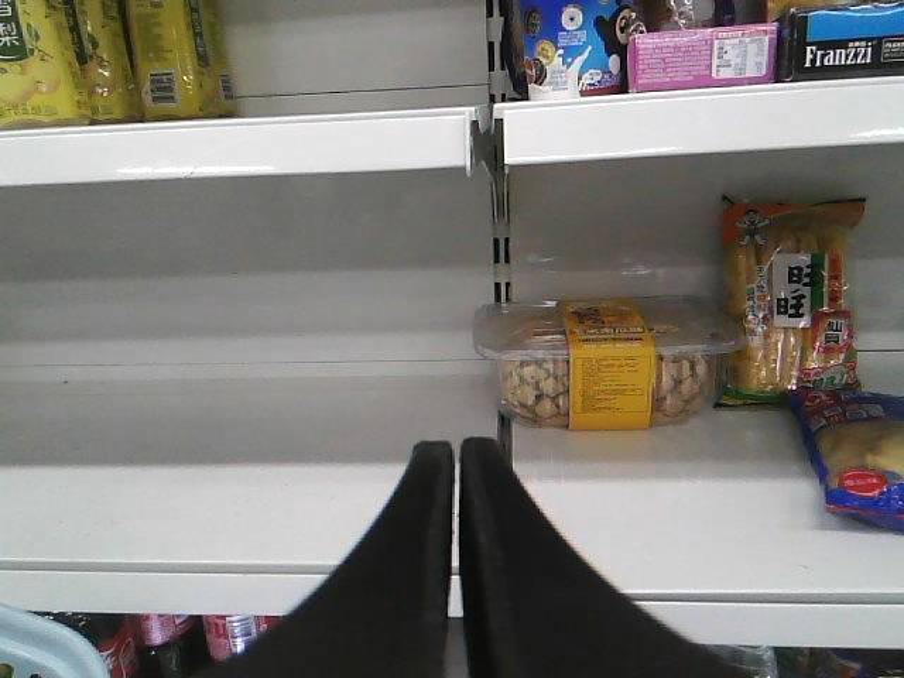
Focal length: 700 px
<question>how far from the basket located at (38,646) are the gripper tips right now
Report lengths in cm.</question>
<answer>34.1 centimetres</answer>
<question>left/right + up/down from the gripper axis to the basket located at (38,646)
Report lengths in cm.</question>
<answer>left by 20.7 centimetres, down by 21.1 centimetres</answer>
